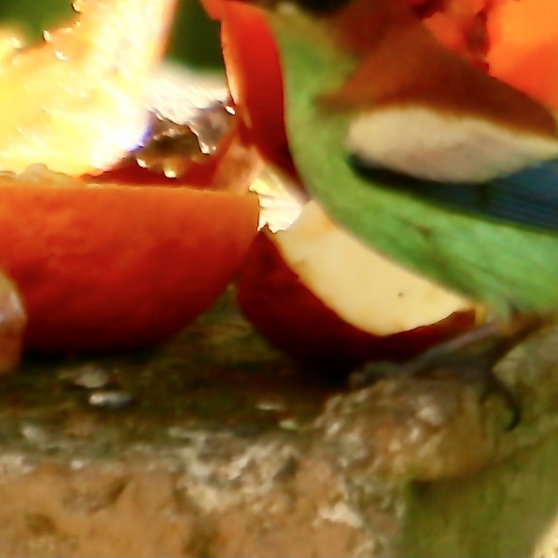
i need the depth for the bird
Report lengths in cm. Depth: 43.9 centimetres.
